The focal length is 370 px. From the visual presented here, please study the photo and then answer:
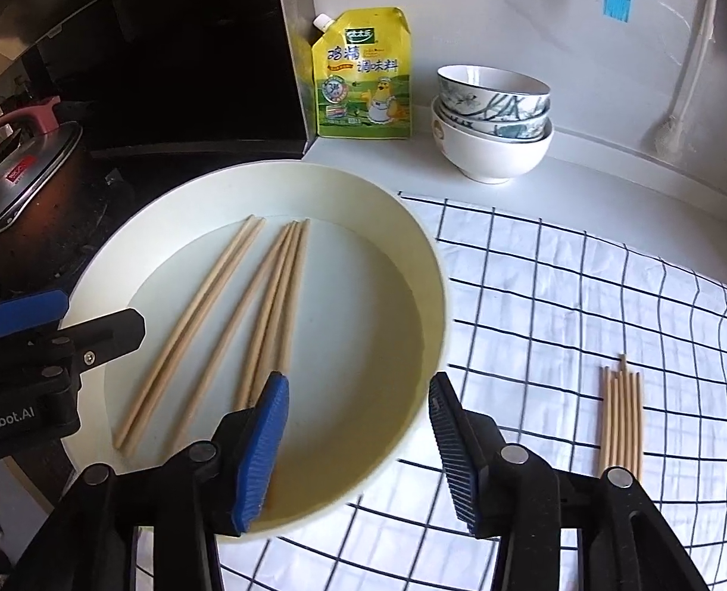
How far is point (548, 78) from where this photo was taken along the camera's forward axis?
0.342m

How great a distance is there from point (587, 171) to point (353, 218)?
33.3cm

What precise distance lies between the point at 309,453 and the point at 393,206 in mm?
176

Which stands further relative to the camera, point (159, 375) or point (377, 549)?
point (159, 375)

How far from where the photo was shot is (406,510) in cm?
20.3

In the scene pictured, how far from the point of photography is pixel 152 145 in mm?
493

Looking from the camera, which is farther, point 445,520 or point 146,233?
point 146,233

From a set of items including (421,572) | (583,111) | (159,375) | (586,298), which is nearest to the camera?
(421,572)

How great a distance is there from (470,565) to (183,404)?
0.729 feet

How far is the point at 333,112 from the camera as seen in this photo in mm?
432

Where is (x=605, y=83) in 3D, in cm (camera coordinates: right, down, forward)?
(29.2, -25.5, 31.3)

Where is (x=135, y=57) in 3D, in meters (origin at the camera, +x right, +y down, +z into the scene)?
(-0.318, -0.336, 0.358)

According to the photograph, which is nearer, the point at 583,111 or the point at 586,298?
the point at 586,298

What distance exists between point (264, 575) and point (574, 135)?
1.802 ft

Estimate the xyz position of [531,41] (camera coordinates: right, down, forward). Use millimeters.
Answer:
(194, -291, 313)

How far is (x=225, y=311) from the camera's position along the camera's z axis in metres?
0.273

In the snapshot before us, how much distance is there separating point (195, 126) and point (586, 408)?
0.570m

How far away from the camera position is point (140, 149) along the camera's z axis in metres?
0.501

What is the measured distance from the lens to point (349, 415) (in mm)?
222

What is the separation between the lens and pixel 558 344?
0.862ft

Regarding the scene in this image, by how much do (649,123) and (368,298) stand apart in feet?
1.404

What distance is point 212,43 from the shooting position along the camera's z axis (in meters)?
0.334

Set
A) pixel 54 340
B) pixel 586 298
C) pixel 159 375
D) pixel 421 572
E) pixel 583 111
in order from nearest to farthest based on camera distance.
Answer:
pixel 54 340
pixel 421 572
pixel 159 375
pixel 586 298
pixel 583 111
